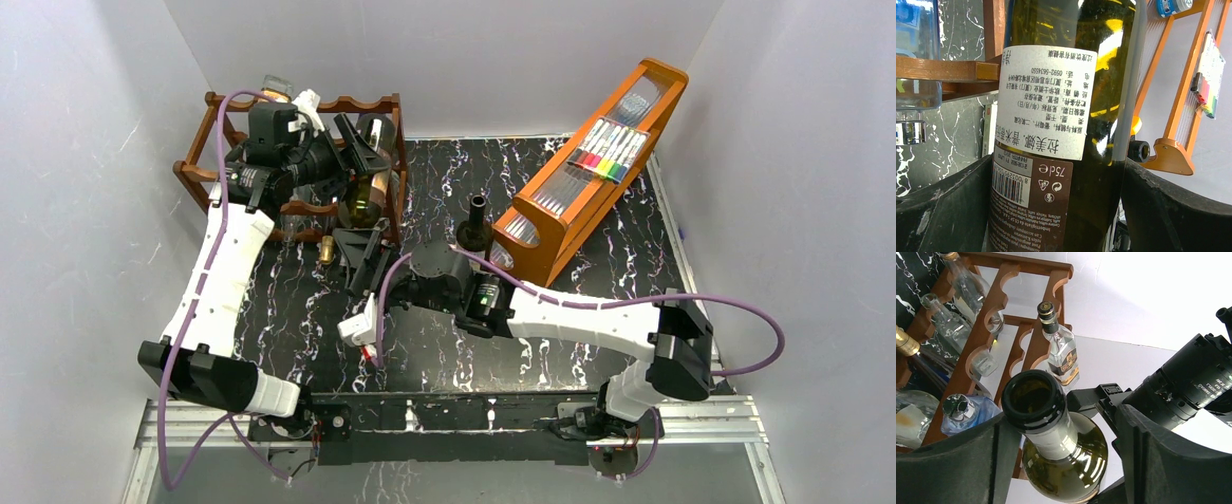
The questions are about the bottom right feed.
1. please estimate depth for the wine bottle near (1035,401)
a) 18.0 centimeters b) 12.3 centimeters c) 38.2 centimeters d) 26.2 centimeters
b)
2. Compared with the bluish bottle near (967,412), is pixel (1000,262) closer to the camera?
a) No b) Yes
a)
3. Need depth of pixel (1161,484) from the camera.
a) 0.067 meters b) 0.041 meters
a)
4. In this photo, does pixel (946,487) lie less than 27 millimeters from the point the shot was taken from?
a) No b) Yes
a)
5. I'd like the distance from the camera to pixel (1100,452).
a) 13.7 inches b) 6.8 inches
b)
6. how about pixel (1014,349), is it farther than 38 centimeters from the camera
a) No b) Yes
b)
